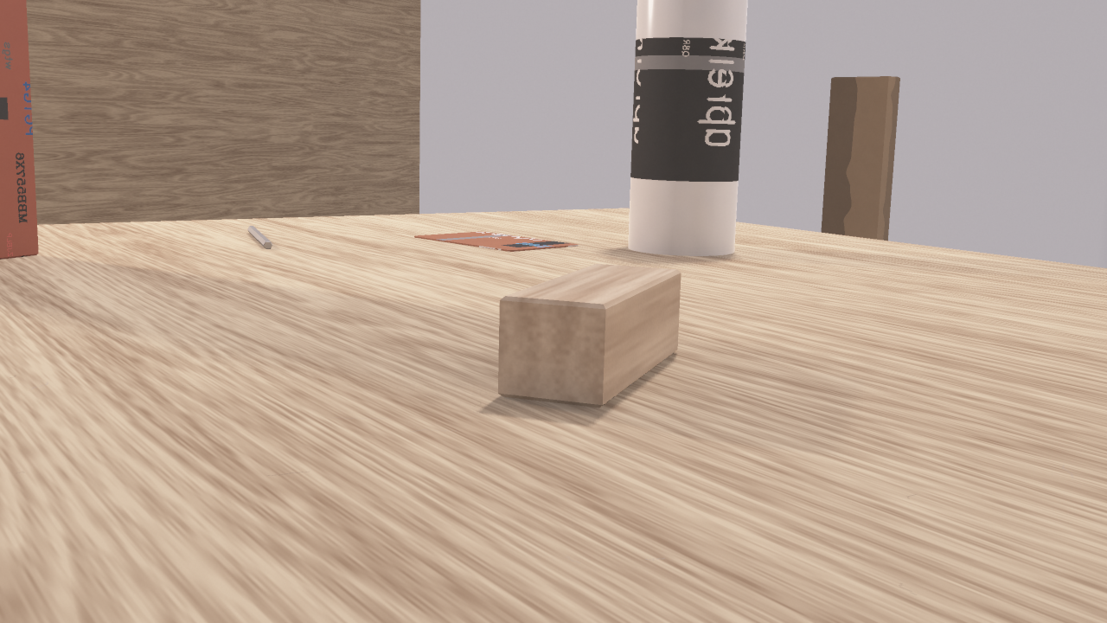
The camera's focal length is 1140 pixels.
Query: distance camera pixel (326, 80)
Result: approximately 504.4cm
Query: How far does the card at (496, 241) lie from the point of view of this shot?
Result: approximately 65.1cm
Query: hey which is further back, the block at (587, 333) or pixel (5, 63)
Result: pixel (5, 63)
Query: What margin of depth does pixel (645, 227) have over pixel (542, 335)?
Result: approximately 33.6cm
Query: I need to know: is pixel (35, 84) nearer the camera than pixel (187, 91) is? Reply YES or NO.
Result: YES
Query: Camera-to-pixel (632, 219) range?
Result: approximately 63.3cm
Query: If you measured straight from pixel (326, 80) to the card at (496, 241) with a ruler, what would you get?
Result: approximately 460.7cm
